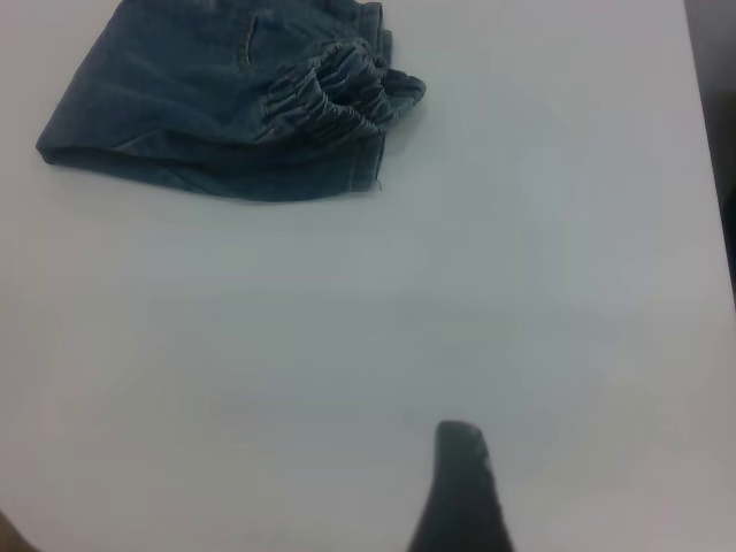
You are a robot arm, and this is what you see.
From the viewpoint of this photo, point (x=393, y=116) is 52.1 cm away.
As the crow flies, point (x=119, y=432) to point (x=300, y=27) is 36.5 cm.
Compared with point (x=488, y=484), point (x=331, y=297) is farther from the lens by 6.8 cm.
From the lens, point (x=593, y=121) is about 57.1 cm away.
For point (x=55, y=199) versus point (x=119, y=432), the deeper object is point (x=55, y=199).
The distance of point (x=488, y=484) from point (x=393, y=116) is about 27.0 cm.
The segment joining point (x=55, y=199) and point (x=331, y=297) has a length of 22.5 cm.
